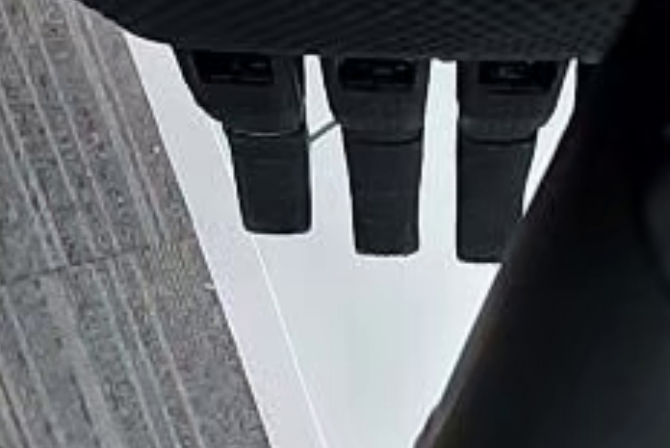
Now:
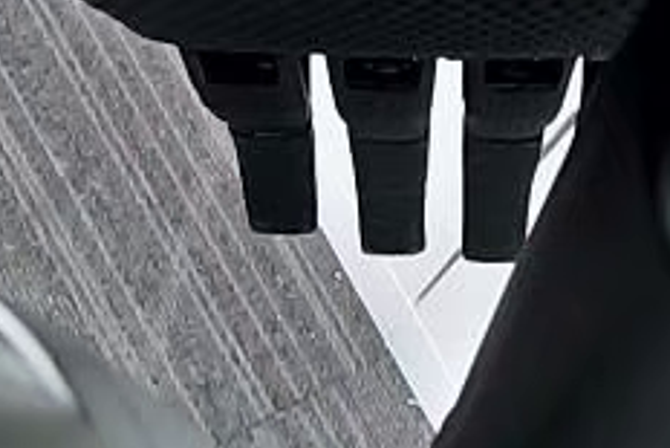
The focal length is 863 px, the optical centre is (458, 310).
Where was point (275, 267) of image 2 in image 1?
[93, 124]
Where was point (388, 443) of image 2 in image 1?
[178, 320]
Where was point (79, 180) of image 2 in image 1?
out of view
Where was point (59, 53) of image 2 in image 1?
out of view
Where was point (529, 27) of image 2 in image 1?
on the gripper
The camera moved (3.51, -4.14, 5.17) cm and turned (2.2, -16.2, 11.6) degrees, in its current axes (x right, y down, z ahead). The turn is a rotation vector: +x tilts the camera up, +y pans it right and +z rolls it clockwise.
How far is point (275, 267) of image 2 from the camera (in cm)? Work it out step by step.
Same point in image 1: (93, 124)
Lens distortion: small
Corrected for the turn = (93, 124) rotated by (-2.2, 16.2, -11.6) degrees = (333, 218)
Disparity in x = 333 - 275 = 58 px
Pixels from centre = 333 - 458 = -125 px
Depth = (focal length * move right - pixels from centre * move ahead) / disparity = (863 * 3.51 - (-125) * 5.17) / 58 = (3029.13 - (-646.25)) / 58 = 3675.38 / 58 = 63.4 cm
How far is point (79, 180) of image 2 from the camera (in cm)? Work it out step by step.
Same point in image 1: out of view, so can't triangulate
Depth ≈ 61.2 cm
